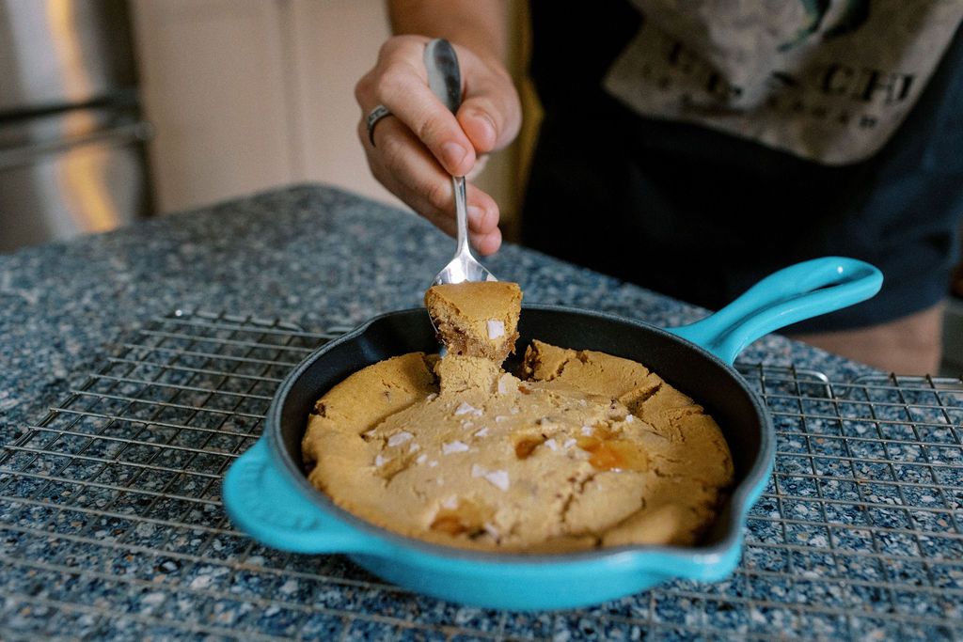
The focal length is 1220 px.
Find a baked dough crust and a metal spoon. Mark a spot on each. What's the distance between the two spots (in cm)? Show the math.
Baked dough crust: pixel (519, 453), depth: about 51.5 cm
Metal spoon: pixel (451, 101), depth: about 68.8 cm
Difference across the image: about 18.4 cm
Depth difference = 68.8 - 51.5 = 17.3 cm
Distance = sqrt(difference across the image^2 + depth difference^2) = sqrt(18.4^2 + 17.3^2) = 25.3 cm
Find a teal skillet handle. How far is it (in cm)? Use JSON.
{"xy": [783, 303], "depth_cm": 59.0}
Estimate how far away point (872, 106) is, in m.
0.750
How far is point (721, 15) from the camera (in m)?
0.770
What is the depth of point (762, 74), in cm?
78.6
